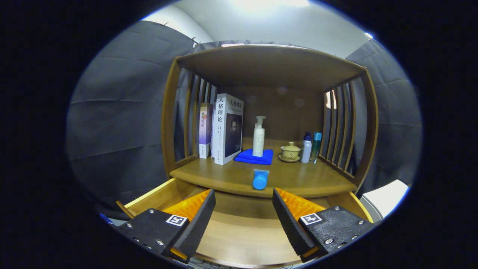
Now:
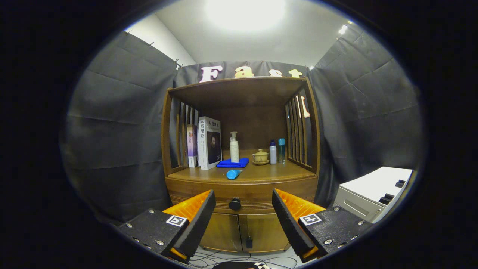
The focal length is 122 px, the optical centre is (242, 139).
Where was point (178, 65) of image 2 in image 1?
[195, 43]
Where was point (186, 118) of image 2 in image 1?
[200, 95]
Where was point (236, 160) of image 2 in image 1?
[260, 153]
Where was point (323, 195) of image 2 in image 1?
hidden
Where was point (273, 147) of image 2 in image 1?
[308, 142]
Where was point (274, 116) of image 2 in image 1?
[309, 103]
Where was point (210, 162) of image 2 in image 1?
[226, 154]
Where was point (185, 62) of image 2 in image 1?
[204, 40]
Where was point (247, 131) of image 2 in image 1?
[277, 118]
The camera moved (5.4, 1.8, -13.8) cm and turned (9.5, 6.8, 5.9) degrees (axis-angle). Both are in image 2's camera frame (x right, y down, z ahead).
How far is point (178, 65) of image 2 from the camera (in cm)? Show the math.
Match in image 1: (195, 43)
Lens distortion: too large to triangulate
Depth: about 120.9 cm
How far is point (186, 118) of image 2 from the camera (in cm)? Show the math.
Match in image 1: (200, 95)
Lens distortion: too large to triangulate
Depth: about 57.7 cm
